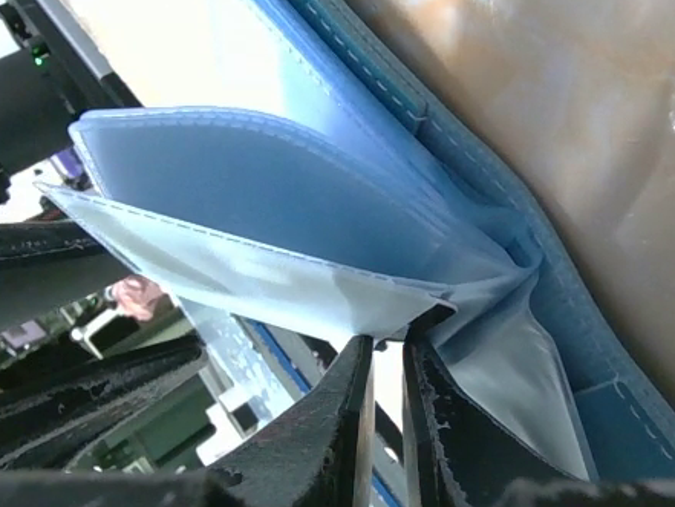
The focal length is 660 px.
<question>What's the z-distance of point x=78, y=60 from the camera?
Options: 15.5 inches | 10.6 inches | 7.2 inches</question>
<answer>15.5 inches</answer>
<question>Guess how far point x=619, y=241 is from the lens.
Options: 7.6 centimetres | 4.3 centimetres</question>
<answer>7.6 centimetres</answer>
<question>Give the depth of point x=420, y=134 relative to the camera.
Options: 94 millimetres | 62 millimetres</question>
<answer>94 millimetres</answer>
